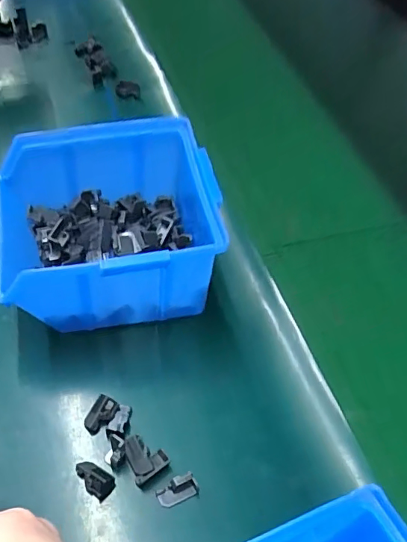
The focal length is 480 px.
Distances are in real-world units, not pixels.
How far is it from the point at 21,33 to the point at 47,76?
7.2cm

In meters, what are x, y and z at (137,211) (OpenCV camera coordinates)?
(-0.052, -0.037, 0.372)

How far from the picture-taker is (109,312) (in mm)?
297

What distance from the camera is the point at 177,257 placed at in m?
0.27

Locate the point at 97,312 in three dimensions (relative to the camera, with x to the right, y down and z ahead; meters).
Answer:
(-0.066, 0.027, 0.293)

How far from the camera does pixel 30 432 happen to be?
25.4 cm

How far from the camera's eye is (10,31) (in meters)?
0.58

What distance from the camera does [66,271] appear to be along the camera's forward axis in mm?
259

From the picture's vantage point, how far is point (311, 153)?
1.10 m

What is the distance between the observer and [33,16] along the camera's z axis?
0.58 metres

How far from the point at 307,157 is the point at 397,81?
28.7 cm

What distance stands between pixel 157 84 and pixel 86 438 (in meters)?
0.38

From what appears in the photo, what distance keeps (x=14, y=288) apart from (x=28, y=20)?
1.385ft

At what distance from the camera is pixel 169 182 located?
1.245 ft

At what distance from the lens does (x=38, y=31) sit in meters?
0.58

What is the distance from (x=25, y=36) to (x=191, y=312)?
421 mm

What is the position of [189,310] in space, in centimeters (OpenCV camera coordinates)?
(-1.1, 2.9, 32.0)
